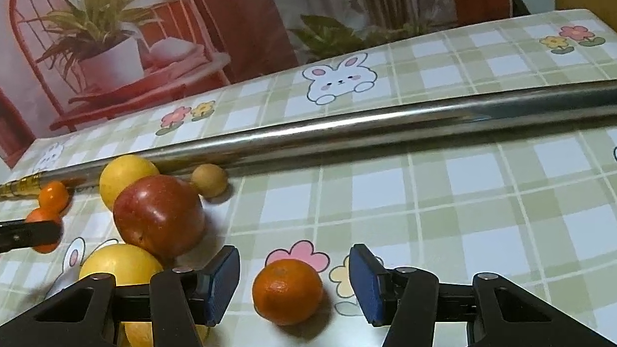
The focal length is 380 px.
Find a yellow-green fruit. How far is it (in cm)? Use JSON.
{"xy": [125, 168], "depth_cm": 28.0}
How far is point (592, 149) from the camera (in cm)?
19.3
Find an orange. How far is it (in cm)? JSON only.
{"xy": [286, 291], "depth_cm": 16.2}
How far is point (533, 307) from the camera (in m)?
0.068
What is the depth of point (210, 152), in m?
0.297
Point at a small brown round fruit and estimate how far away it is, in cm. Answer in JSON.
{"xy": [209, 178], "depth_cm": 28.1}
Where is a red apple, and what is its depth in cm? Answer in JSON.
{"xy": [159, 214], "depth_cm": 22.6}
